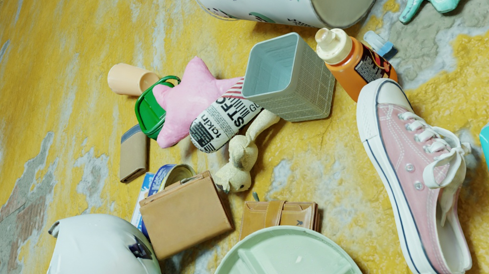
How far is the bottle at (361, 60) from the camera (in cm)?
54.4
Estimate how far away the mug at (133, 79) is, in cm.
101.9
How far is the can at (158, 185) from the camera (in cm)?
76.4
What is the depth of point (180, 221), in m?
0.68
